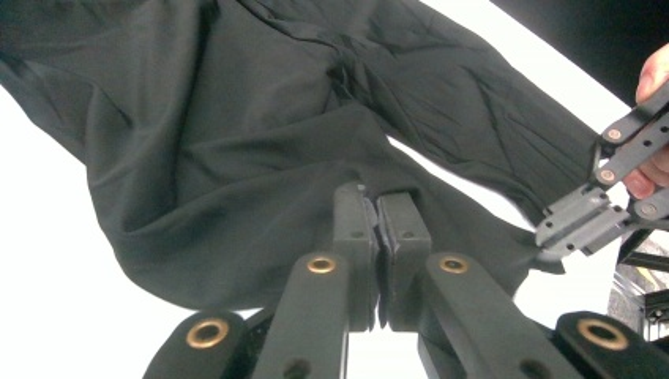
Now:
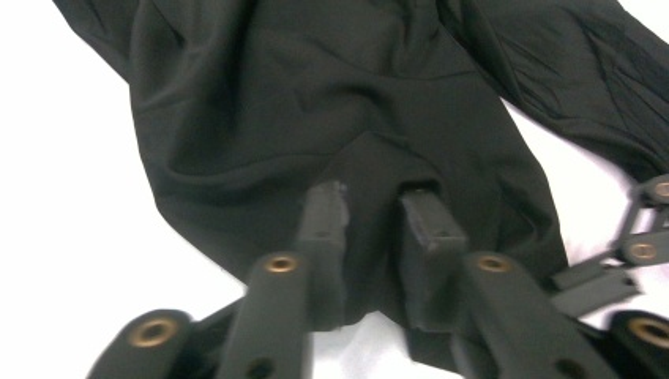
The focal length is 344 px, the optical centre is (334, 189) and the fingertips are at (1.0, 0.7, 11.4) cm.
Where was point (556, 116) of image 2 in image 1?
[455, 160]
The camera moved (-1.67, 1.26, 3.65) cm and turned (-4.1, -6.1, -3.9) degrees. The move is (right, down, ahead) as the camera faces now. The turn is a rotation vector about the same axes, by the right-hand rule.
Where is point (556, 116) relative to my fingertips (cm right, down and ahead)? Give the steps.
Same point in image 1: (455, 160)
Lens distortion: small
Corrected for the turn = (455, 160) rotated by (4.1, 6.1, 3.9) degrees = (502, 143)
Parallax in x = 502 - 556 = -54 px
Pixels from centre = 502 - 334 = 168 px
Depth = (focal length × move right - pixels from centre × move ahead) / parallax = (344 × (-1.67) - 168 × 3.65) / (-54) = (-574.48 - 613.2) / (-54) = -1187.68 / (-54) = 22.0 cm
Right of the camera ≈ 14.3 cm
Down from the camera ≈ -4.8 cm
From the fingertips = (right, down, depth) - fingertips = (14.3, -4.8, 22.0) - (1.0, 0.7, 11.4) = (13.3, -5.5, 10.6) cm
Between the fingers? no
